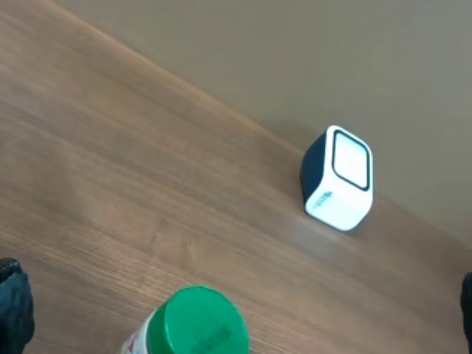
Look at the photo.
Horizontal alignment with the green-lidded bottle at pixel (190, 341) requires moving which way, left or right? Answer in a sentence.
From the hand's current position, the green-lidded bottle at pixel (190, 341) is to the left.
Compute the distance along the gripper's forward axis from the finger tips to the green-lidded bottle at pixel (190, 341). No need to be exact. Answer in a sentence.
The approach depth from the fingertips to the green-lidded bottle at pixel (190, 341) is about 7 cm.
